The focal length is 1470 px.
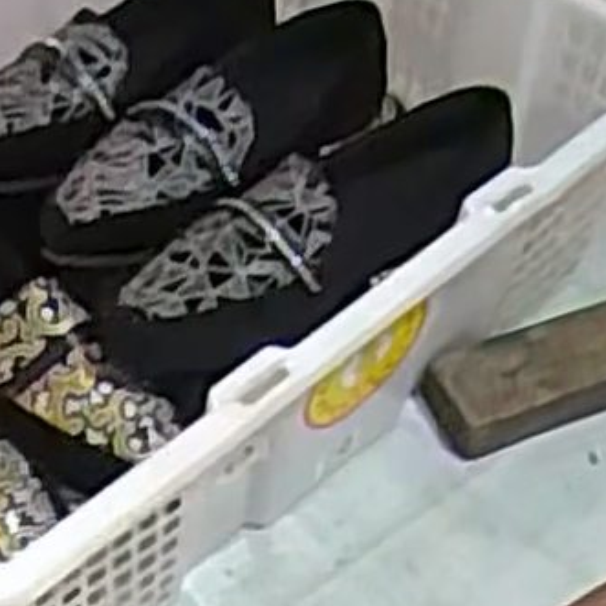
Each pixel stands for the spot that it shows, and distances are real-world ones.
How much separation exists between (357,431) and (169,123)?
18.8 cm

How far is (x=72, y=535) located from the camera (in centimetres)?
55.9

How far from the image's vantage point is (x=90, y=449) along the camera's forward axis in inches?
28.87

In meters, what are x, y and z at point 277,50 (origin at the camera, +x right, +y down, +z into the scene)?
(-0.015, -0.146, 0.859)

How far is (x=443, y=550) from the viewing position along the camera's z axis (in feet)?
2.477

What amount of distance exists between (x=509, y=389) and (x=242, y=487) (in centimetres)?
15.5

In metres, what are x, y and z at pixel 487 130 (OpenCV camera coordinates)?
(0.097, -0.091, 0.792)

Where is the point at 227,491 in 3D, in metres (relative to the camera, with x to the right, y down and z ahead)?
(-0.036, 0.090, 0.699)

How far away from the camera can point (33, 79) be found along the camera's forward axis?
79.5cm

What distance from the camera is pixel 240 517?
2.389 ft

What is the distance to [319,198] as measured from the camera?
2.399ft

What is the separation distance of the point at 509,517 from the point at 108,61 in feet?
1.060

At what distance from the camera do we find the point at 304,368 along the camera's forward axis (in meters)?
0.621

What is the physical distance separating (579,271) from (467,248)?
191 mm

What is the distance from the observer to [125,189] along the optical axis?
2.511 feet

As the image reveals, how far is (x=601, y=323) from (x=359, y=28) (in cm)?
21.7

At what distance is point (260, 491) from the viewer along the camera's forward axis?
0.727 m

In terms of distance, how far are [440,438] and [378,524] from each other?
6.2 cm
